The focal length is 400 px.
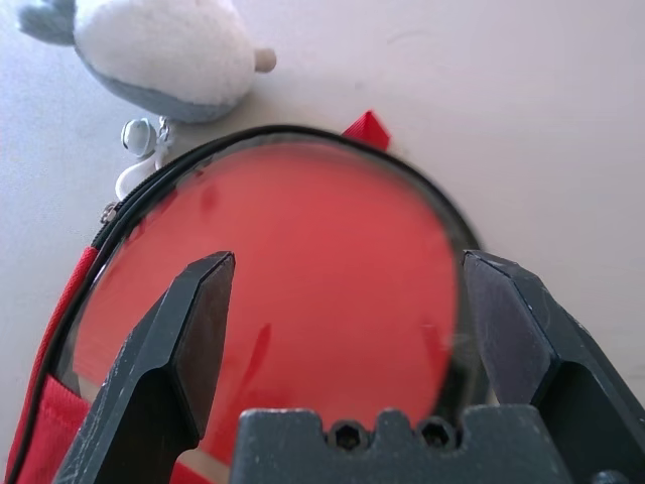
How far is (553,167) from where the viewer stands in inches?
8.41

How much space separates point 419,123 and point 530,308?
0.169m

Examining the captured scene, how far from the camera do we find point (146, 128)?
8.53 inches

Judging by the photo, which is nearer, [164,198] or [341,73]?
[164,198]

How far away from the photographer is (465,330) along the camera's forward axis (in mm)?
167

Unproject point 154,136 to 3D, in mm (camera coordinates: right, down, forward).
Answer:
(-90, -59, 219)

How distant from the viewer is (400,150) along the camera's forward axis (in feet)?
0.734

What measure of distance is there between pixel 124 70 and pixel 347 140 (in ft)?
0.368

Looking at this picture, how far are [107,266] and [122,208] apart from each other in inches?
1.08

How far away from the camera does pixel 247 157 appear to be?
0.199 meters

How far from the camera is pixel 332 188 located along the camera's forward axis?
0.199 m

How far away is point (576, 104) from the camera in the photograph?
0.233 m

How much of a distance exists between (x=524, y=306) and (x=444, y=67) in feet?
0.691

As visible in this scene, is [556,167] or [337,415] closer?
[337,415]

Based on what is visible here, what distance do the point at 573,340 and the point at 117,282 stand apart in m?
0.163

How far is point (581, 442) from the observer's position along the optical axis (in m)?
0.074

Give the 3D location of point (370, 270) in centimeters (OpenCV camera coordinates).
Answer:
(2.4, 1.3, 18.0)

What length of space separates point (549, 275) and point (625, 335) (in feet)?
0.126

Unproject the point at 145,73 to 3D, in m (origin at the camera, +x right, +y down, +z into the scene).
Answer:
(-0.081, -0.080, 0.185)

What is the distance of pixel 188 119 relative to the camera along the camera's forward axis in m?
0.213

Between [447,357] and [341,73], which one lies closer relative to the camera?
[447,357]
